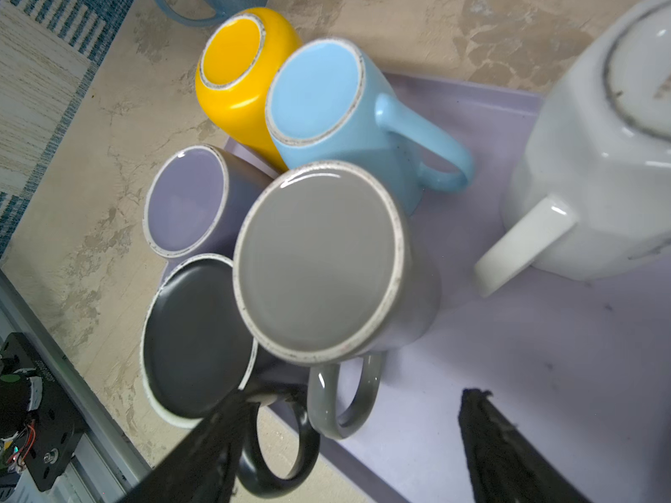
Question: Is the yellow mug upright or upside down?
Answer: The yellow mug is upside down.

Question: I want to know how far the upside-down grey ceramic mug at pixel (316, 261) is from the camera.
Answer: ~113 mm

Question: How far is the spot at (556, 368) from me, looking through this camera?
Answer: ~158 mm

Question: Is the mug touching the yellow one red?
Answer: No, the mug touching the yellow one is light blue.

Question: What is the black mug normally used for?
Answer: It is normally used for drinking beverages such as coffee or tea.

